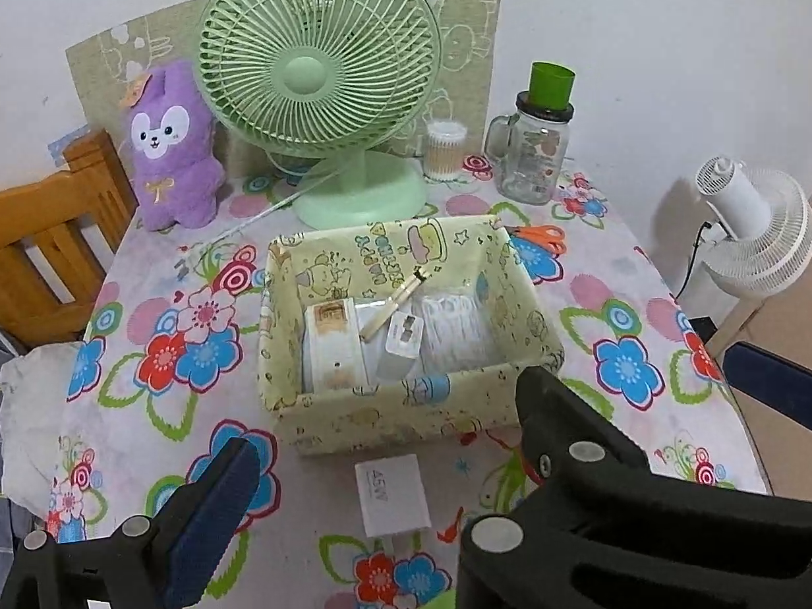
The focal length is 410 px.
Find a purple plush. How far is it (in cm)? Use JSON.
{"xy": [171, 146], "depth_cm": 39.1}
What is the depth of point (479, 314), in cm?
36.8
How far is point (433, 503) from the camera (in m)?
0.286
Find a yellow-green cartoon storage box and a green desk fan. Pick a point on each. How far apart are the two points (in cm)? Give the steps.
Yellow-green cartoon storage box: pixel (408, 426), depth ≈ 27.6 cm
Green desk fan: pixel (319, 80), depth ≈ 27.2 cm
Offset across the image ≈ 27.4 cm
Depth offset = 27.6 - 27.2 = 0.4 cm
Distance = √(offset across the image² + depth offset²) = √(27.4² + 0.4²) = 27.4 cm
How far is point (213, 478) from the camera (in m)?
0.087
